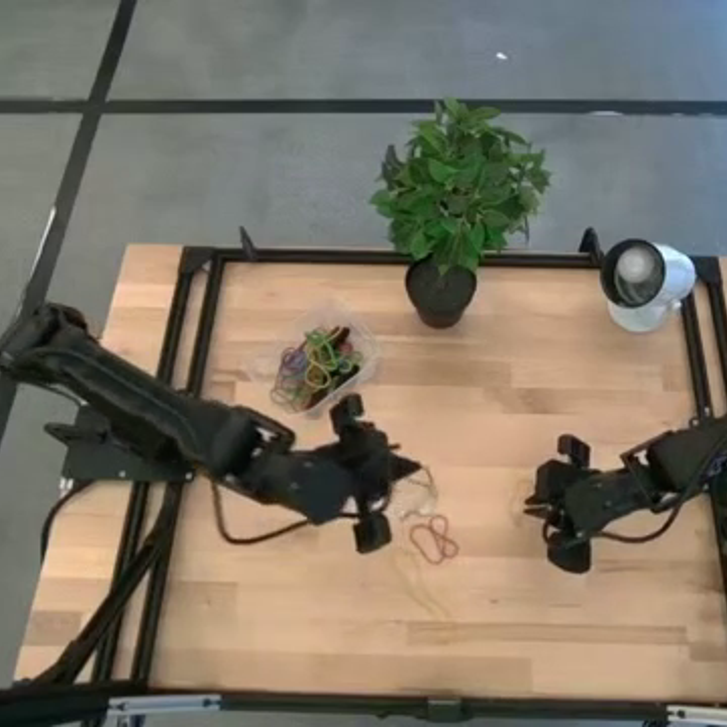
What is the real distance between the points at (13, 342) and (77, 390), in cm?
10.6
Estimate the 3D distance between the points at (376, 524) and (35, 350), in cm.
40.9
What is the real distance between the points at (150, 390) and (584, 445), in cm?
58.0
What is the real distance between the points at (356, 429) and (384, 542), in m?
0.13
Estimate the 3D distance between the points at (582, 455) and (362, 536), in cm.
35.6
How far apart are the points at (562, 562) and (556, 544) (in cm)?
2.4
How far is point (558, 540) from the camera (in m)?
0.84
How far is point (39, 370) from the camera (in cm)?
65.5
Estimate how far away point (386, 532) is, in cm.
71.0
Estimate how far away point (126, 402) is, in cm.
64.1
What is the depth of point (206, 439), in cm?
64.4
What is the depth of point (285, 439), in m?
0.66
